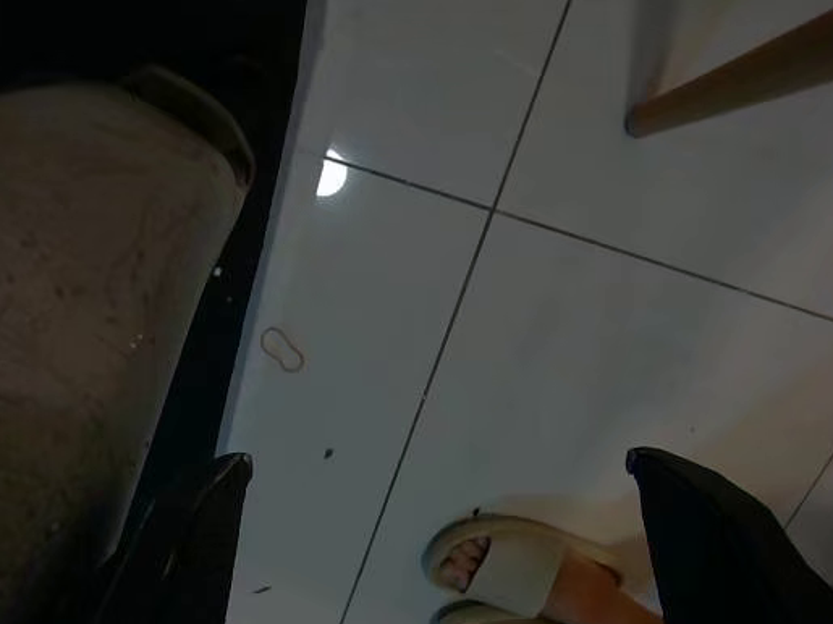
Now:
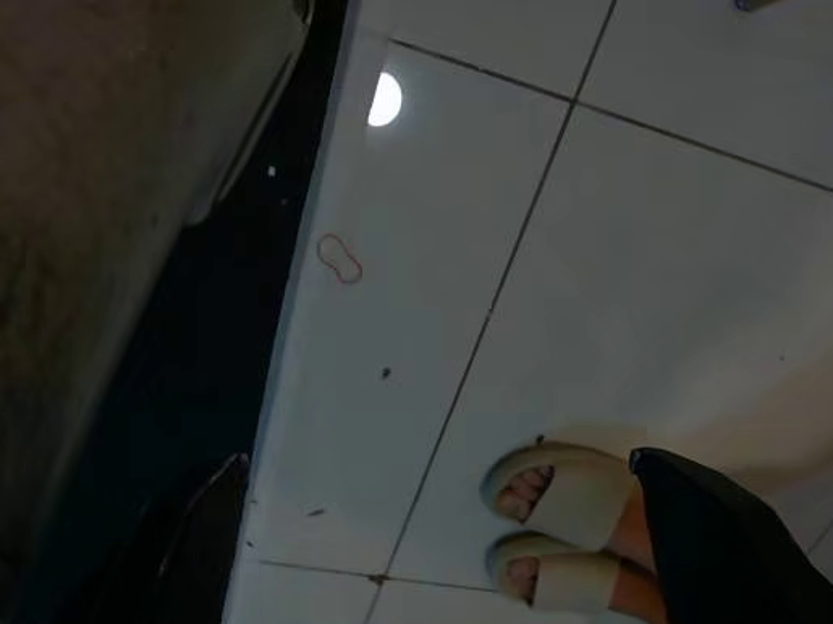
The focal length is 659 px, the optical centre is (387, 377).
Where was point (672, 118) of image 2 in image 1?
[579, 225]
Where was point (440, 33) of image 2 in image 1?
[372, 152]
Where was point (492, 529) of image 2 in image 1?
[434, 600]
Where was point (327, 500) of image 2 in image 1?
[272, 577]
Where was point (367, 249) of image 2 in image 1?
[309, 340]
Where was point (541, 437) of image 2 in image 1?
[476, 510]
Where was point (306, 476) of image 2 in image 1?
[252, 554]
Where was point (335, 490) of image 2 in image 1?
[280, 567]
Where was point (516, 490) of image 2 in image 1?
[456, 562]
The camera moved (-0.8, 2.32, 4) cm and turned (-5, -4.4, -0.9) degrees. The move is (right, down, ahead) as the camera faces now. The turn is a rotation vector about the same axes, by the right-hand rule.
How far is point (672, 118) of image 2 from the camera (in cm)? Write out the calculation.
Same point in image 1: (579, 225)
Lens distortion: small
Corrected for the turn = (579, 225) rotated by (5, 4.4, 0.9) degrees = (644, 162)
Disparity in y = 162 - 118 = 44 px
Pixels from centre = 162 - 377 = -215 px
Depth = (focal length * move down - pixels from centre * move ahead) / disparity = (659 * 2.32 - (-215) * 4) / 44 = (1528.88 - (-860)) / 44 = 2388.88 / 44 = 54.3 cm
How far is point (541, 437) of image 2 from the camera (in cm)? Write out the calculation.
Same point in image 1: (476, 510)
Lens distortion: small
Corrected for the turn = (476, 510) rotated by (5, 4.4, 0.9) degrees = (525, 454)
Disparity in y = 454 - 437 = 17 px
Pixels from centre = 454 - 377 = 77 px
Depth = (focal length * move down - pixels from centre * move ahead) / disparity = (659 * 2.32 - 77 * 4) / 17 = (1528.88 - 308) / 17 = 1220.88 / 17 = 71.8 cm
